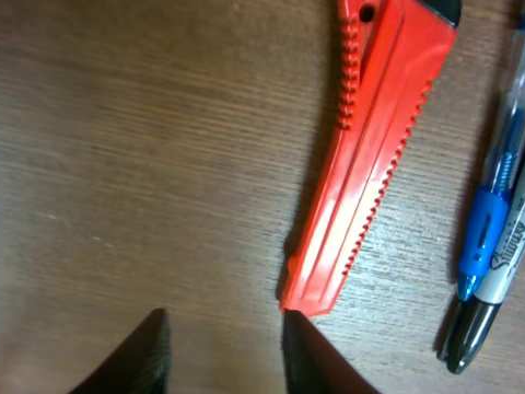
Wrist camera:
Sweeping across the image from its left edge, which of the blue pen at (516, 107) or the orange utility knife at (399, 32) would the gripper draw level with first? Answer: the orange utility knife
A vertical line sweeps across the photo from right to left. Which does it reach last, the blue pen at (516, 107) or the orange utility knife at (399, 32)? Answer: the orange utility knife
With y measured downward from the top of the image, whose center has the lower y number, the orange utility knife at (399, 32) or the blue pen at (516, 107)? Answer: the orange utility knife
